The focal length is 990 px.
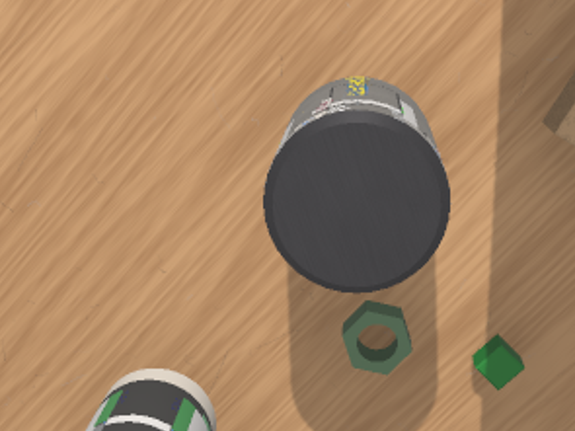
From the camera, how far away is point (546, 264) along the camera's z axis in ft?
1.64

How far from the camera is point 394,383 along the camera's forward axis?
52.4 centimetres

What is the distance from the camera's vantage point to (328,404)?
53.0 cm

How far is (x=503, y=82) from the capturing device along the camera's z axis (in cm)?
47.9

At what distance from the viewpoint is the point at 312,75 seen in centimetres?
48.6

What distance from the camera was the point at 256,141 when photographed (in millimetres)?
496

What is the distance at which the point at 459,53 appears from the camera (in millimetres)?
478
